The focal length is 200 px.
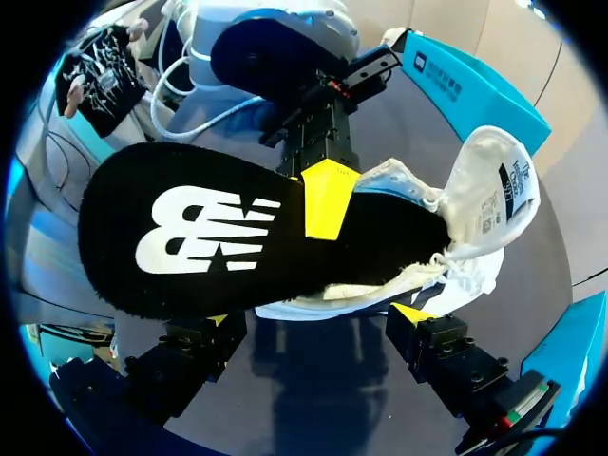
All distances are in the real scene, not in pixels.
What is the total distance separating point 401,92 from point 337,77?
382 mm

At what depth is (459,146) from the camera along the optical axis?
279 millimetres

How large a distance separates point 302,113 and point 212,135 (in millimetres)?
275

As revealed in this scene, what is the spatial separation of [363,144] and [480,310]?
0.28 m

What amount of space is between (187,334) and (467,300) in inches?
10.10

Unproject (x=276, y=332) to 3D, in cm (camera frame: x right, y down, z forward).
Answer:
(-4.1, 10.0, 18.2)

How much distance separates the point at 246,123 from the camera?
0.995 ft

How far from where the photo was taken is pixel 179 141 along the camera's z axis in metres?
0.30

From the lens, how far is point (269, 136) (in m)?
0.16

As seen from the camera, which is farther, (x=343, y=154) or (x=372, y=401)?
(x=372, y=401)

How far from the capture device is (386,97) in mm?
333

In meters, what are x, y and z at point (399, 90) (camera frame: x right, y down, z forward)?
(0.191, -0.334, 0.350)

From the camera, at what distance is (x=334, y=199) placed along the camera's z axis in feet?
0.31

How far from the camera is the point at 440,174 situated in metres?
0.25

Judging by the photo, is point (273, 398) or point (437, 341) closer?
point (437, 341)

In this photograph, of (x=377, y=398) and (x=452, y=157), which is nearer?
(x=377, y=398)

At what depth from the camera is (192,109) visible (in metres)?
0.35
